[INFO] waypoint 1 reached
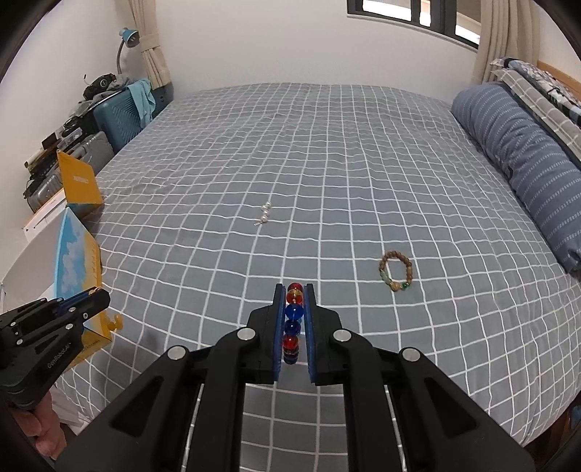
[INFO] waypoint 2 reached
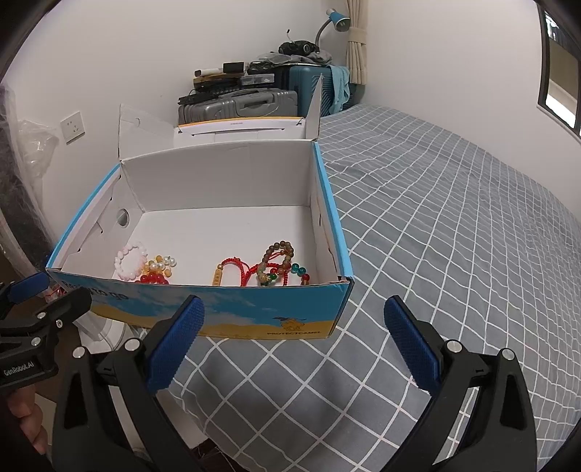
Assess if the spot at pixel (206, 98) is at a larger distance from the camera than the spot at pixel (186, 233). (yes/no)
Yes

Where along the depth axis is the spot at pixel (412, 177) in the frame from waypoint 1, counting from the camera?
It's 0.476 metres away.

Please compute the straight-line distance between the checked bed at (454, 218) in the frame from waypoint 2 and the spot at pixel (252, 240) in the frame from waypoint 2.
Somewhere around 0.436 metres.

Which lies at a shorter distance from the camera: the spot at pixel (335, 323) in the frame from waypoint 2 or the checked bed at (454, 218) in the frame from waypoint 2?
Pretty sure it's the spot at pixel (335, 323) in the frame from waypoint 2.

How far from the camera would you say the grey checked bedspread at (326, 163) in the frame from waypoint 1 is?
Somewhere near 0.510 metres.

